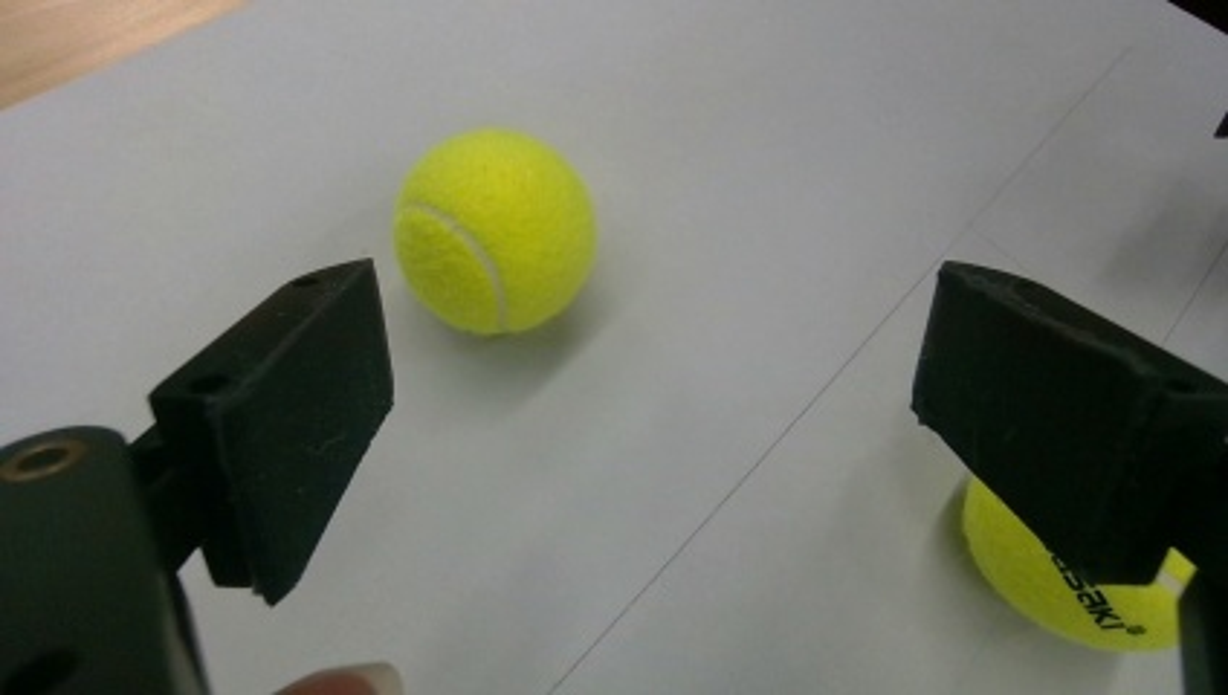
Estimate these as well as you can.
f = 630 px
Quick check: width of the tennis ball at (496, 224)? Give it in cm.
My estimate is 6 cm.
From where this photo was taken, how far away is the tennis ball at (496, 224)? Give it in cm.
The tennis ball at (496, 224) sits about 18 cm away.
